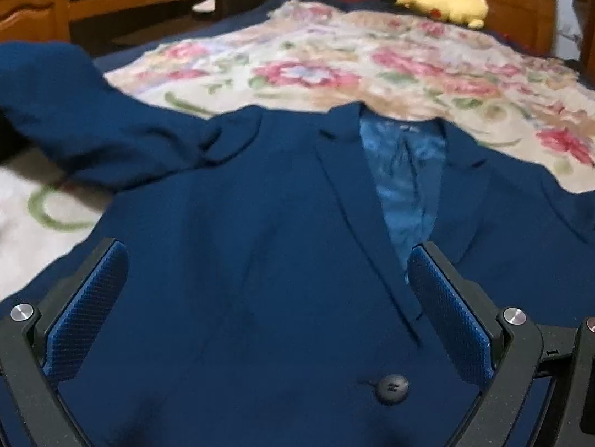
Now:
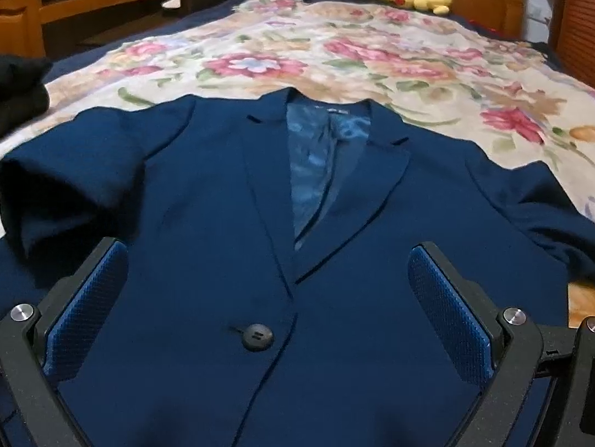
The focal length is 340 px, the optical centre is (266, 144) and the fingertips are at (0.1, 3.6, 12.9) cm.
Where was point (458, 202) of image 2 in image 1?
[543, 228]
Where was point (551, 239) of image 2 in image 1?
out of view
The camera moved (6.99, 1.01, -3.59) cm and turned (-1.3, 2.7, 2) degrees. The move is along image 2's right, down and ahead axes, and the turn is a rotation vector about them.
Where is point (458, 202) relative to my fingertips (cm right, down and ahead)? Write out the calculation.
Match in image 1: (543, 228)
Lens distortion: too large to triangulate
Estimated depth: about 28.9 cm
Right of the camera: about 18.7 cm
Down from the camera: about 5.6 cm
From the fingertips = (right, down, depth) - fingertips = (18.7, 5.6, 28.9) - (0.1, 3.6, 12.9) = (18.6, 2.0, 16.0) cm
If I closed now, would that point be between the fingertips? no
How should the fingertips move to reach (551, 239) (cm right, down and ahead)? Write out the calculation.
Match in image 1: out of view, so can't triangulate
Estimated depth: about 21.0 cm
Right of the camera: about 24.9 cm
Down from the camera: about 8.3 cm
From the fingertips = (right, down, depth) - fingertips = (24.9, 8.3, 21.0) - (0.1, 3.6, 12.9) = (24.8, 4.7, 8.1) cm
If I closed now, would that point be between the fingertips? no
